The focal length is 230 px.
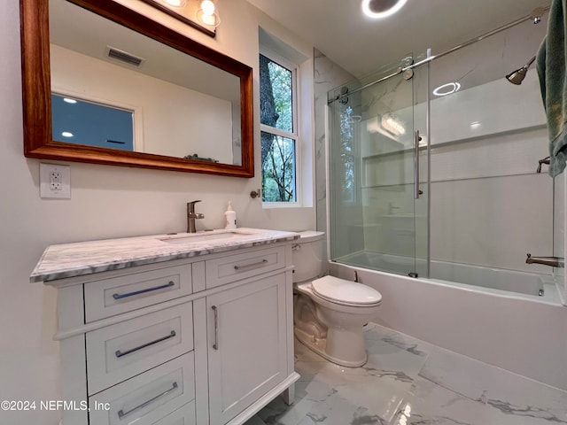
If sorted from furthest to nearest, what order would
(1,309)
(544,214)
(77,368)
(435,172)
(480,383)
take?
(435,172) > (544,214) > (480,383) > (1,309) > (77,368)

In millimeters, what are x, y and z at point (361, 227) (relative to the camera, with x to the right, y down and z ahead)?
(829, 155, 2447)

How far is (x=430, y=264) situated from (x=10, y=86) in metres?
2.51

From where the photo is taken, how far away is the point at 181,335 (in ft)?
2.52

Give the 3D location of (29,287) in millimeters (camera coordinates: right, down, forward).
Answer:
(-971, 286, 886)

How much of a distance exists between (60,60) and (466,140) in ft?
9.16

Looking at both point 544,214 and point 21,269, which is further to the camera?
point 544,214

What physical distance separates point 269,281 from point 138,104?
1072 mm

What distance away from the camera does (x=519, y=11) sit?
174 centimetres

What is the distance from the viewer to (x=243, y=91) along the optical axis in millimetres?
1537

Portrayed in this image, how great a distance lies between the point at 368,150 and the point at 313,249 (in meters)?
1.31

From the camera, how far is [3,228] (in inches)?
33.0

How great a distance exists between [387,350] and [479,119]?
80.7 inches

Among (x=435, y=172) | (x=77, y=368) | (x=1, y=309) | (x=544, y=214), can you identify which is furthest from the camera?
(x=435, y=172)

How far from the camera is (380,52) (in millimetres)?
2223

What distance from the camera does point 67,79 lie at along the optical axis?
0.95 m

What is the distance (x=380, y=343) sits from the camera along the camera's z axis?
1.66 meters

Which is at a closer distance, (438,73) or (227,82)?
(227,82)

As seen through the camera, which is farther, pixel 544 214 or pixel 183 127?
pixel 544 214

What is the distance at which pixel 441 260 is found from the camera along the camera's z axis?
219 centimetres

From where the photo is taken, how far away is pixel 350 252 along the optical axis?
2.30m

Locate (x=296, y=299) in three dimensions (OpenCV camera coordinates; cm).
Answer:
(10, 70, 184)

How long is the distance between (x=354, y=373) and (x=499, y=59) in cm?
270
